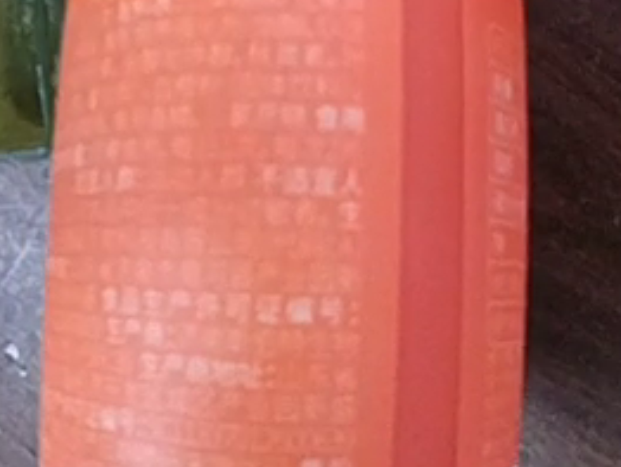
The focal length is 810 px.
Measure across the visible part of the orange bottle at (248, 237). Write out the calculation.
Actual size ≈ 4.6 cm
Opposite edges: (52, 230), (525, 247)
Size in the image = √((525 - 52)² + (247 - 230)²) = 473 px
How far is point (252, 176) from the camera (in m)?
0.066
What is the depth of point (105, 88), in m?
0.073
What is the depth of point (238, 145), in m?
0.066
